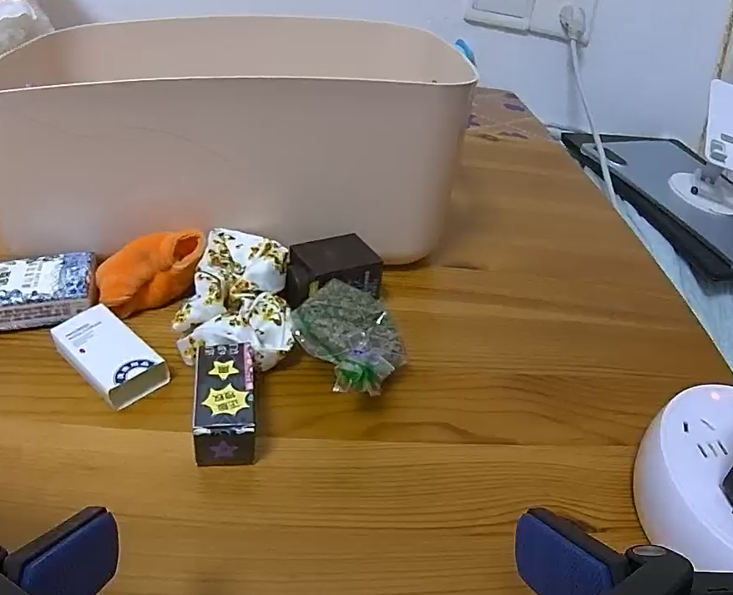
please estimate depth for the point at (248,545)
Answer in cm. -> 21
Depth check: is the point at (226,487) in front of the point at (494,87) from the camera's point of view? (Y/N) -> Y
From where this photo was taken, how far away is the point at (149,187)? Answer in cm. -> 31
